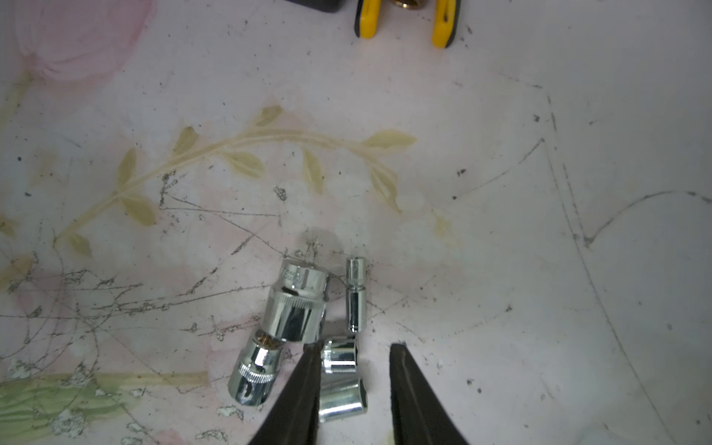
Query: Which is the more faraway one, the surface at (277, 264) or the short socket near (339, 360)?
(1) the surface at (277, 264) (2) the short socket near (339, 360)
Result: (1)
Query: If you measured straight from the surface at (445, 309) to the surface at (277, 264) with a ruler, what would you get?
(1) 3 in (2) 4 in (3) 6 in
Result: (2)
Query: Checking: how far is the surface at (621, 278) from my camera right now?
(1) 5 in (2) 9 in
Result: (1)
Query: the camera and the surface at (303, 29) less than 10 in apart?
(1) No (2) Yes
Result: (2)
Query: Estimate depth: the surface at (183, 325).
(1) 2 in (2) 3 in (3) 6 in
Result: (3)
